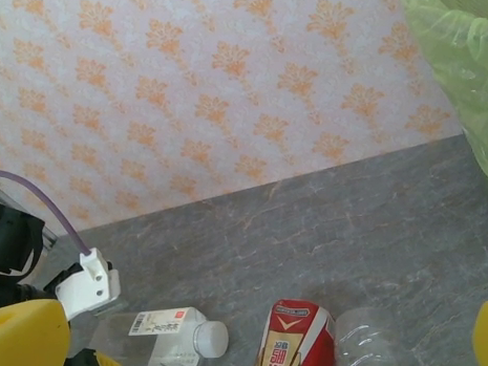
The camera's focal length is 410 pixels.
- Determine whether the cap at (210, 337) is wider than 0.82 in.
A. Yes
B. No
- A
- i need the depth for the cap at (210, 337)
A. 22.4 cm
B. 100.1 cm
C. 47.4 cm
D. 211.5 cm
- C
